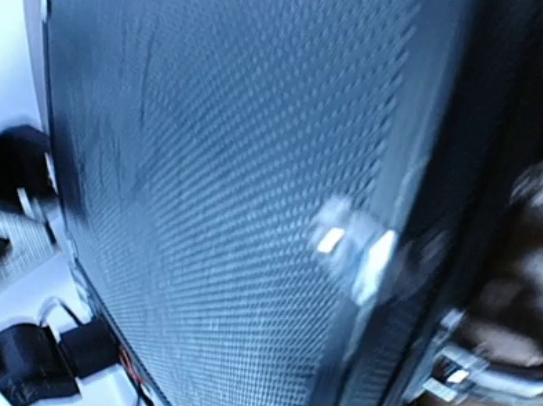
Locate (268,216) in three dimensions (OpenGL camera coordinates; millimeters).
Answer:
(-1, -3, -89)

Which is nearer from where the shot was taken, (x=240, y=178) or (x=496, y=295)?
(x=240, y=178)

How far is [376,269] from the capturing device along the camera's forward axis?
0.067 m

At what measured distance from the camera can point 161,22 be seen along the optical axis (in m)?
0.105

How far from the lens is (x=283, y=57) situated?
0.073 meters

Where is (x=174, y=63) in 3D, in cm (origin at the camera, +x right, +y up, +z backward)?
(-2.3, 3.2, -10.4)

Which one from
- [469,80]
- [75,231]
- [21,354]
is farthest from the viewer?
[21,354]

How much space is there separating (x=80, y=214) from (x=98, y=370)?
12.14 inches

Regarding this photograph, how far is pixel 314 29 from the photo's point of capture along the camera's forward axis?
0.065m

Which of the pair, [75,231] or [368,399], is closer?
[368,399]

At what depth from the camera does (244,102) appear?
85mm

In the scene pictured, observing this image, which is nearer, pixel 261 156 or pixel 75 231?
pixel 261 156

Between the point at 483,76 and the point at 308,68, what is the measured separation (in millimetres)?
26

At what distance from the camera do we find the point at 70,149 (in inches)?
8.20

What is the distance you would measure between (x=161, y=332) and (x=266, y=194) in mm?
106

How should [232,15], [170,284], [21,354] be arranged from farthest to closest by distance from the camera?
[21,354] > [170,284] > [232,15]

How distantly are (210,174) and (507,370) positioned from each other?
0.088m

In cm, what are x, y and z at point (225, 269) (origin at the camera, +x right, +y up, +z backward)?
(-1.1, -1.5, -10.9)

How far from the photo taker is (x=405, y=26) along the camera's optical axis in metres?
0.053

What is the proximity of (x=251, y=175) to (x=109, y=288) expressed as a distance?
0.160 metres

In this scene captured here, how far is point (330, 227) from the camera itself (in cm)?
7.4

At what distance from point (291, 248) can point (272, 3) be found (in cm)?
4.3

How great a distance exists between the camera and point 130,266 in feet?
0.582
